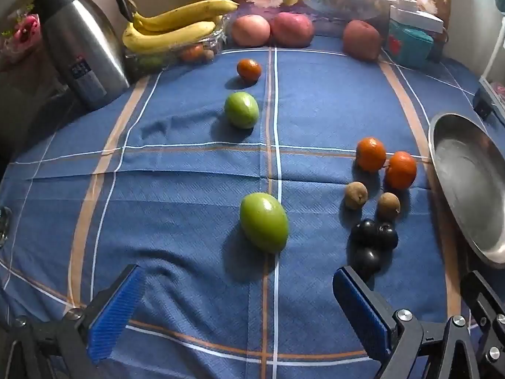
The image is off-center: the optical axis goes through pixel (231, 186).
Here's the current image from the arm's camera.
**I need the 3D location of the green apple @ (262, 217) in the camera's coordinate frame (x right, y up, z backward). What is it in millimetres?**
[21, -14, -180]

